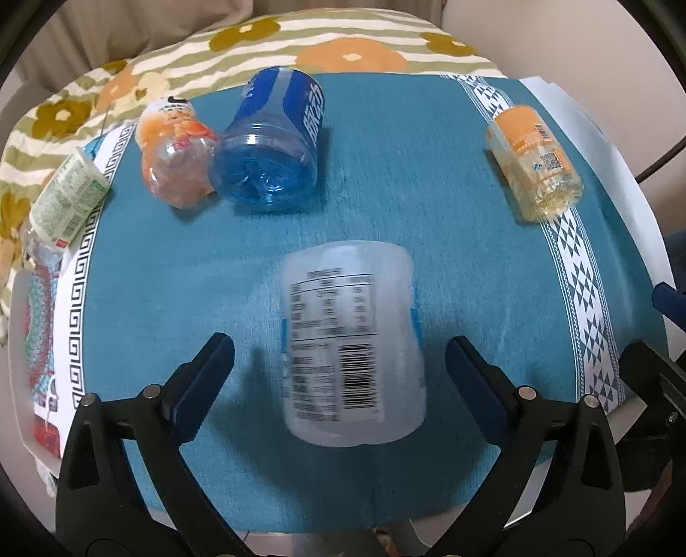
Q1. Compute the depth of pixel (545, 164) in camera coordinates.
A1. 13.1 centimetres from the camera.

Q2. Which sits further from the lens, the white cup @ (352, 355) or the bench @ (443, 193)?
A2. The bench is further.

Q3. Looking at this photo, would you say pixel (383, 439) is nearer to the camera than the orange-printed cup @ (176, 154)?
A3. Yes.

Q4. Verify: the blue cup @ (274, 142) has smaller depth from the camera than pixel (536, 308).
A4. Yes.

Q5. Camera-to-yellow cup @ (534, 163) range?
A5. Roughly 13.8 centimetres from the viewpoint.

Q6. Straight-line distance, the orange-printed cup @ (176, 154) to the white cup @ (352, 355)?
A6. It's about 14.9 centimetres.

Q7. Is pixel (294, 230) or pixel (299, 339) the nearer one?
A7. That would be pixel (299, 339).

